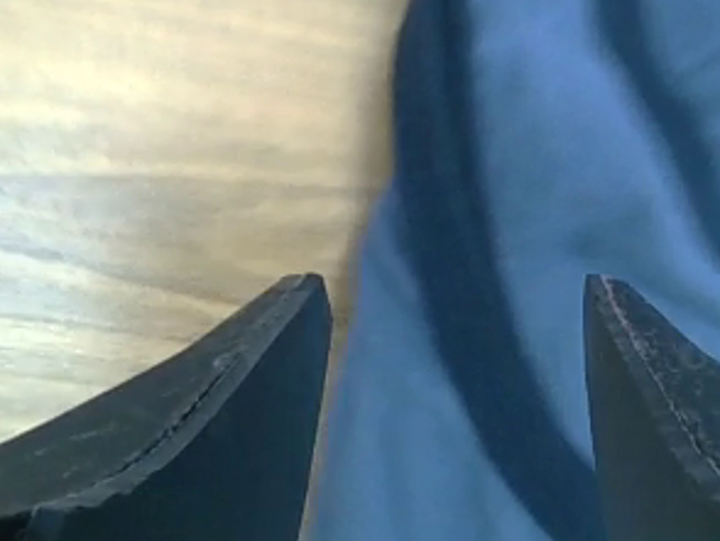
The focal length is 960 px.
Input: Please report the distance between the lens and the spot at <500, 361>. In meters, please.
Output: 0.246 m.
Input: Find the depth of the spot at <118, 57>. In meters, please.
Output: 0.232 m.
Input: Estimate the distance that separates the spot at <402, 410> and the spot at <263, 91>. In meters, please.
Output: 0.086 m.
